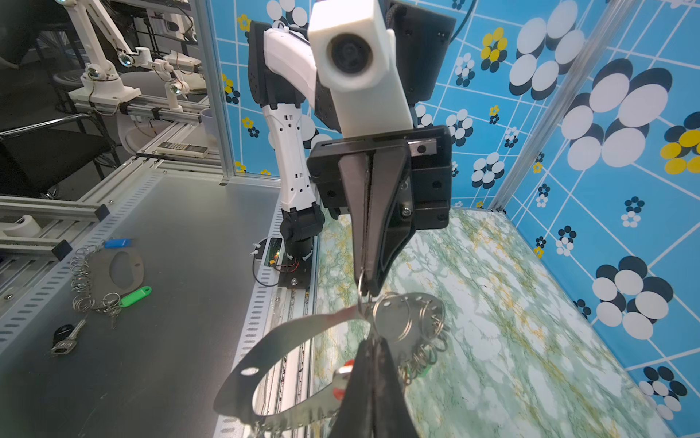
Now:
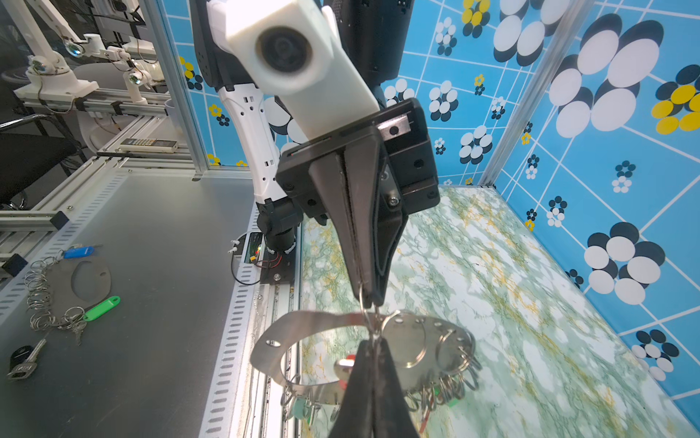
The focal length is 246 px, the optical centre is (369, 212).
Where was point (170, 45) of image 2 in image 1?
[216, 63]
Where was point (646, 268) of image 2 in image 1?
[655, 304]
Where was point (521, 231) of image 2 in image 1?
[529, 258]
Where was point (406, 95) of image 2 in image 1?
[425, 120]
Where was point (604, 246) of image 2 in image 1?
[612, 279]
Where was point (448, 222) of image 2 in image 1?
[458, 242]
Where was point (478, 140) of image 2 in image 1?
[490, 166]
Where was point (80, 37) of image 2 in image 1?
[131, 50]
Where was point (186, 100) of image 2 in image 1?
[223, 111]
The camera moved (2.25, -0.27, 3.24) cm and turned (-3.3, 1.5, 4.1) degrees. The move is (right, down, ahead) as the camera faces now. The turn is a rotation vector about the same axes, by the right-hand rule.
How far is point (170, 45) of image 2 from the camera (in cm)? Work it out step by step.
Match in image 1: (216, 63)
Lens distortion: small, but non-square pixels can throw off triangulation
Depth by eye ≈ 55.4 cm
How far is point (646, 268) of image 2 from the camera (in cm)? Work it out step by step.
Match in image 1: (655, 304)
Lens distortion: small
Without the rotation = (655, 304) rotated by (3.3, -1.5, -4.1) degrees = (641, 266)
Disparity in x = 641 - 646 = -5 px, too small to triangulate
Depth by eye ≈ 54.8 cm
